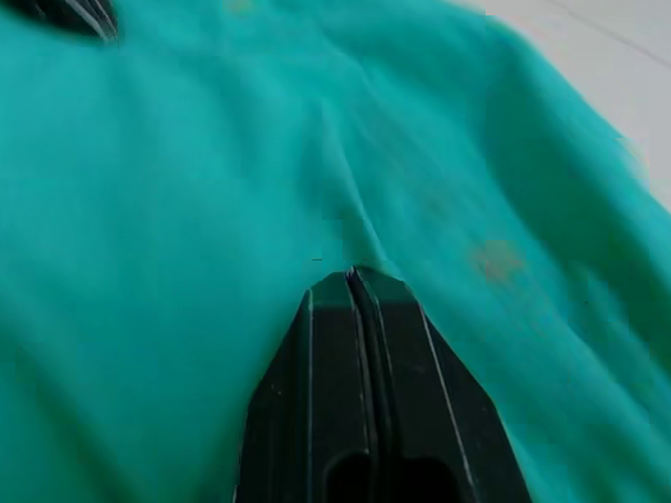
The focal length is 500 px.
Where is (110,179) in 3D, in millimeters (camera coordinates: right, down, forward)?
(-51, -16, 112)

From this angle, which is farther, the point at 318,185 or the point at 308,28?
the point at 308,28

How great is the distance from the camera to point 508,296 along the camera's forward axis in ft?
0.34

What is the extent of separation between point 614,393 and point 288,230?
0.07 metres

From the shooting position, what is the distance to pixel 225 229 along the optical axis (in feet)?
0.35

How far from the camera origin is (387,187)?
0.12m

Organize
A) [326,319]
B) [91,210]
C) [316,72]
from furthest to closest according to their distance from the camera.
[316,72]
[91,210]
[326,319]

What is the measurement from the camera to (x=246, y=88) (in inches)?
5.56

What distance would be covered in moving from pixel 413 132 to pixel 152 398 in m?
0.09

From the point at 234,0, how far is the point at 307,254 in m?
0.11

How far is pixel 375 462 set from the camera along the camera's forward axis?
58 mm

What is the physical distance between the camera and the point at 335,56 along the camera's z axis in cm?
16.0

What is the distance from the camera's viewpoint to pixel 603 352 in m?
0.10

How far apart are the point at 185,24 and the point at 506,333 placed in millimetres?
136

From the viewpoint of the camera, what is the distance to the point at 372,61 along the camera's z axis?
0.530ft

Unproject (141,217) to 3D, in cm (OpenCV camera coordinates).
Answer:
(-4.2, -0.7, 10.6)

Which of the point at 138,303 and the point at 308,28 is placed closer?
the point at 138,303

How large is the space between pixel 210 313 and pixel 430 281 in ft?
0.14

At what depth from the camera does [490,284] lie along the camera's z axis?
0.10m

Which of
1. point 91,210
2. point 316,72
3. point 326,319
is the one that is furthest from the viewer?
point 316,72

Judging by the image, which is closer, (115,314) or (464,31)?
(115,314)

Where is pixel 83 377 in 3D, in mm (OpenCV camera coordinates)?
(-43, 21, 84)
